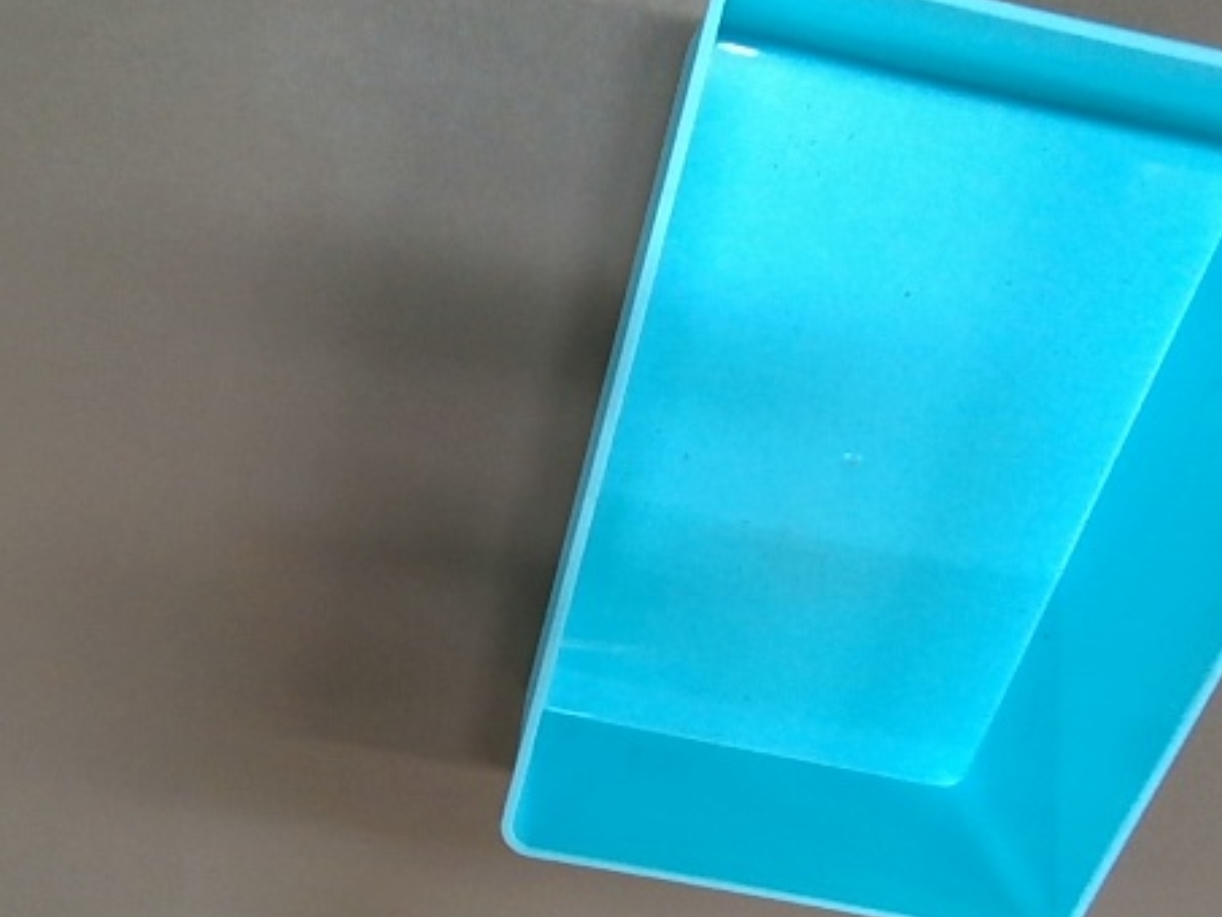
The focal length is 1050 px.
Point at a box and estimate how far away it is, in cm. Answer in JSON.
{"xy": [1188, 624], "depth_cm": 38.9}
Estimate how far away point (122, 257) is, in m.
0.424
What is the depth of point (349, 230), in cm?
41.7
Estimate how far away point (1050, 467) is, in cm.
44.6
